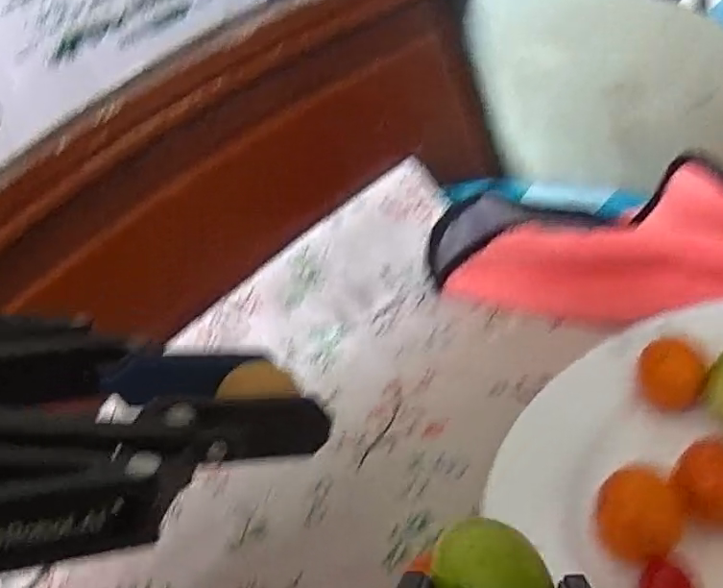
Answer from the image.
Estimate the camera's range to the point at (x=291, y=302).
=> 42.9cm
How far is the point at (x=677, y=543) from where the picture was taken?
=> 21.3cm
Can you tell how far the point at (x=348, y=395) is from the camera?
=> 36.7cm
